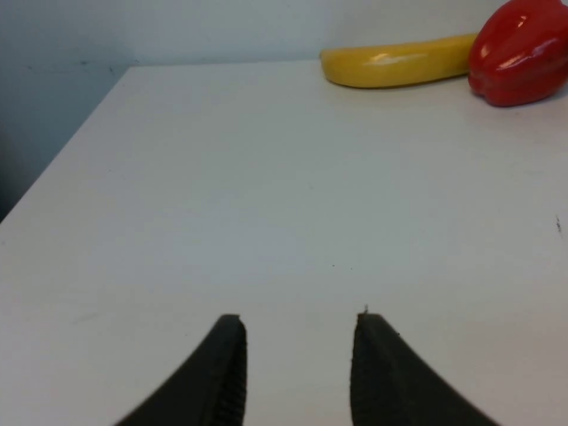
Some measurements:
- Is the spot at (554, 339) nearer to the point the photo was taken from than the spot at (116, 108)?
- Yes
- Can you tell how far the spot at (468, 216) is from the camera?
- 34.8 centimetres
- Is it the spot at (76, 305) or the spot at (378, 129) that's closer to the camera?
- The spot at (76, 305)
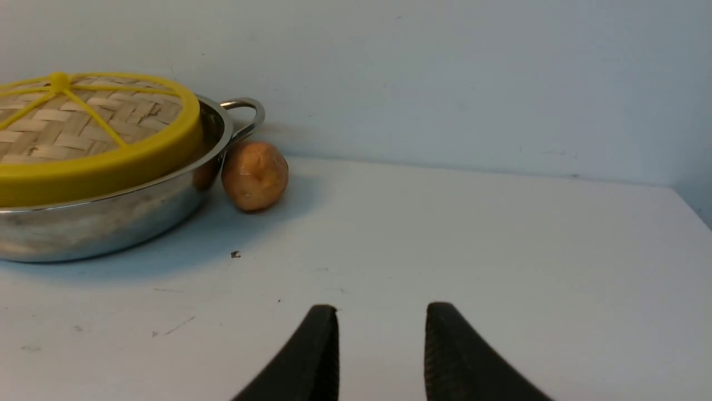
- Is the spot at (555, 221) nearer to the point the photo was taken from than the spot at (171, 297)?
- No
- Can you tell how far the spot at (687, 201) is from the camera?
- 58.8 centimetres
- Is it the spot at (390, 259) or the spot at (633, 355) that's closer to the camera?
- The spot at (633, 355)
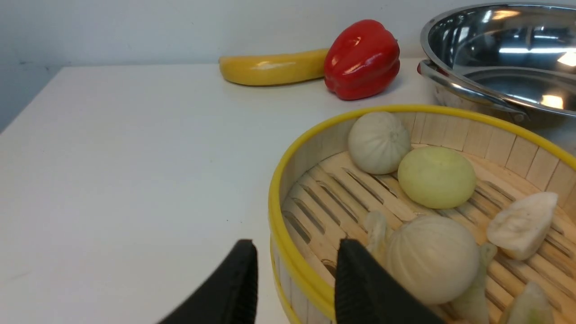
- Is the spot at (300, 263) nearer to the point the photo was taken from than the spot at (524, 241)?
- Yes
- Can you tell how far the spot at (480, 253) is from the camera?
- 26.5 centimetres
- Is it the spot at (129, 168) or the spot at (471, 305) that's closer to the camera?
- The spot at (471, 305)
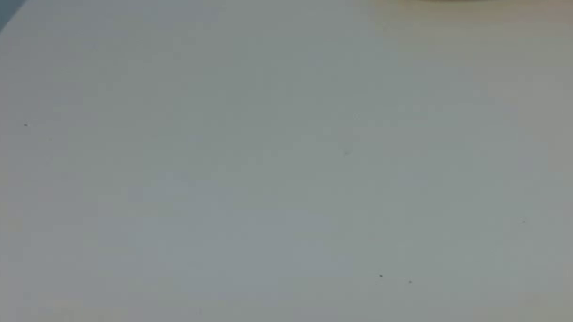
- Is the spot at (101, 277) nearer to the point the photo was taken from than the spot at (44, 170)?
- Yes
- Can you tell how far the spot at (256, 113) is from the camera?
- 42.2 centimetres
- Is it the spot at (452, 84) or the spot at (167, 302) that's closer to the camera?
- The spot at (167, 302)
